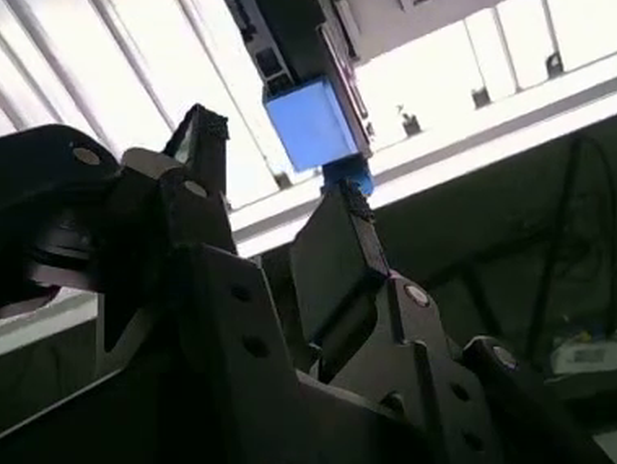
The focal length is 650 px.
(1) Find the depth of the spot at pixel (469, 455). [centimeters]
Solution: It's 8.7 cm away.
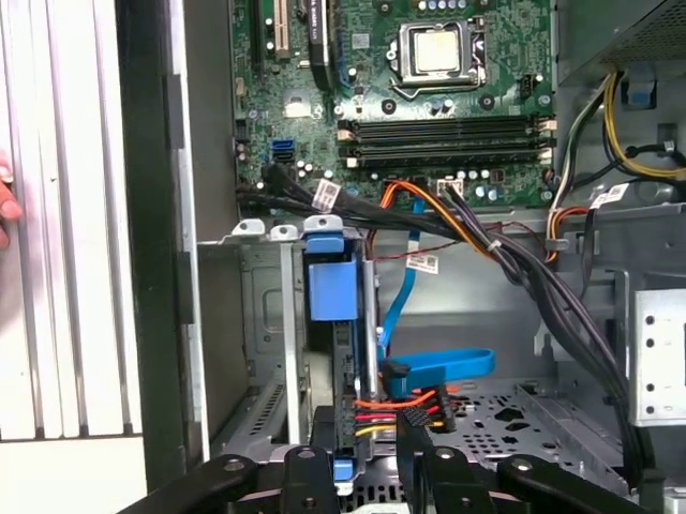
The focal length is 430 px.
(2) Find the depth of the spot at pixel (318, 230). [centimeters]
Solution: It's 19.2 cm away.
